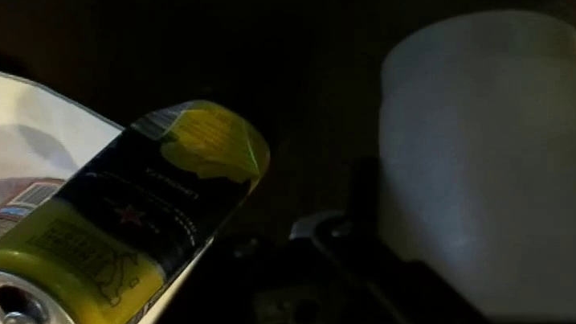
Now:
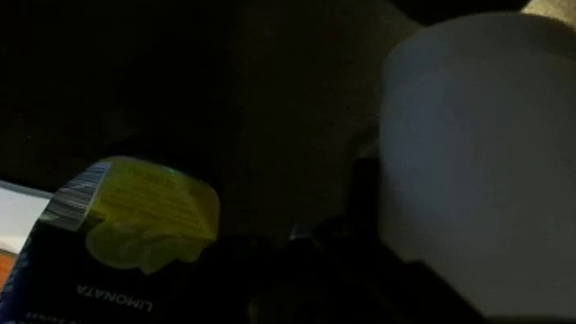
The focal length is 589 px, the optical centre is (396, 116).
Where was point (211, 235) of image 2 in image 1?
[259, 174]
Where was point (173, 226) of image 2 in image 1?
[228, 156]
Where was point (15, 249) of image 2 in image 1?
hidden
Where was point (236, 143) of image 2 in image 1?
[292, 102]
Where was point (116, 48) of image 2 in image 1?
[218, 4]
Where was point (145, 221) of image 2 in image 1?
[208, 145]
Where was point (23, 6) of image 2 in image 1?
out of view
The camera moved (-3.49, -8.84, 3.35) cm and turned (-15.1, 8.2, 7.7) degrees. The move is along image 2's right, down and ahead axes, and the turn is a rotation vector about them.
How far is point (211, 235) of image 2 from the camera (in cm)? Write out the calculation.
In image 1: (259, 174)
Lens distortion: small
With the camera's turn undone = (259, 174) rotated by (15.1, -8.2, -7.7) degrees = (164, 42)
Shift in y = 42 − 235 = -193 px
Pixels from centre = 42 − 116 = -74 px
Depth = (focal length × move down − pixels from centre × move ahead) / shift = (589 × (-8.84) − (-74) × 3.35) / (-193) = (-5206.76 − (-247.9)) / (-193) = -4958.86 / (-193) = 25.7 cm
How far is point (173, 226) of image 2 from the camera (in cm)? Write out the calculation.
In image 1: (228, 156)
Lens distortion: small
With the camera's turn undone = (228, 156) rotated by (15.1, -8.2, -7.7) degrees = (126, 27)
Shift in y = 27 − 226 = -199 px
Pixels from centre = 27 − 116 = -89 px
Depth = (focal length × move down − pixels from centre × move ahead) / shift = (589 × (-8.84) − (-89) × 3.35) / (-199) = (-5206.76 − (-298.15)) / (-199) = -4908.61 / (-199) = 24.7 cm
